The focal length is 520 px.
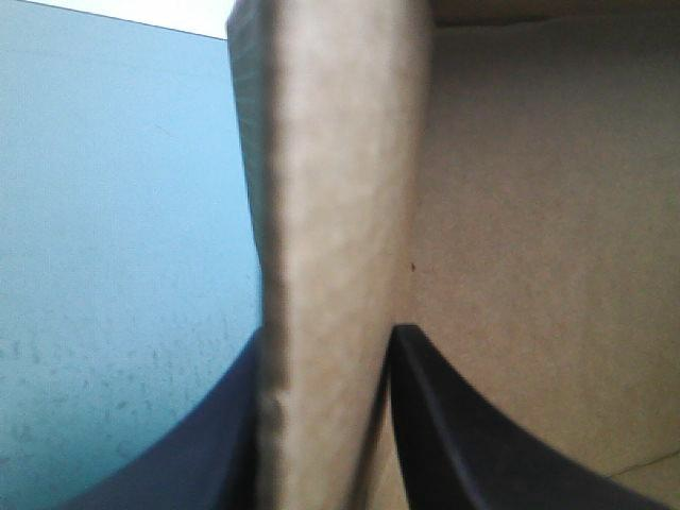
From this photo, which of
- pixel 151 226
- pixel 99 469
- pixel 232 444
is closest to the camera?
pixel 232 444

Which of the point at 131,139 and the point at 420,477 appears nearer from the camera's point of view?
the point at 420,477

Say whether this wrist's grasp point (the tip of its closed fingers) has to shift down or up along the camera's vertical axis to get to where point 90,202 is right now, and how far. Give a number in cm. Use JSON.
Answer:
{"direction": "up", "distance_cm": 5.0}

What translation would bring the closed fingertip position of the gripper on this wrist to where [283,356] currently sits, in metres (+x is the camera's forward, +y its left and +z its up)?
(-0.033, 0.010, 0.010)

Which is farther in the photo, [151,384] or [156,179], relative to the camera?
[156,179]

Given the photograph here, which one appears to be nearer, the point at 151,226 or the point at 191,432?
the point at 191,432

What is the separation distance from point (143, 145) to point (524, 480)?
40.9cm

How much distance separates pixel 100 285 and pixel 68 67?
18.8 cm

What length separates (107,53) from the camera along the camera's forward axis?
446 millimetres

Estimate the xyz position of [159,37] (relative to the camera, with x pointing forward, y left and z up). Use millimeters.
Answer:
(490, 162, 177)

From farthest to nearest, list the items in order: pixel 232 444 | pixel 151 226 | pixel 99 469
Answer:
pixel 151 226
pixel 99 469
pixel 232 444

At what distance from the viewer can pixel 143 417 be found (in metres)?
0.32

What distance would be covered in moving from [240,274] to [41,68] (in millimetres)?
216

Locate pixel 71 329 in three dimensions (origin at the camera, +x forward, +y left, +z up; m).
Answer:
(0.320, 0.159, -0.061)

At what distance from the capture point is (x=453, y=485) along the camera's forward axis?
6.8 cm

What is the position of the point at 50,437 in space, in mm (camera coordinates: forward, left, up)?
(286, 154, -113)

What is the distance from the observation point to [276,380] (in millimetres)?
87

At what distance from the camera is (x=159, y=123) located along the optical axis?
1.444 ft

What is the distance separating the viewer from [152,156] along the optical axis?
0.42 meters

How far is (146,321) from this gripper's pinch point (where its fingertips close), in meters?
0.26

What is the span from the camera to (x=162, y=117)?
0.44m

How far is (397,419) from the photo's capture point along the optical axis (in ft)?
0.36

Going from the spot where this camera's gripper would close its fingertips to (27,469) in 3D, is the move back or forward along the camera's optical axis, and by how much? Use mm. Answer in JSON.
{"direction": "forward", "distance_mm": 154}

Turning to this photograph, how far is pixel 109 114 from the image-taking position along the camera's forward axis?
1.364 feet

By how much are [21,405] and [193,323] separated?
4.36 inches

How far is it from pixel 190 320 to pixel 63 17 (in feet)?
0.91
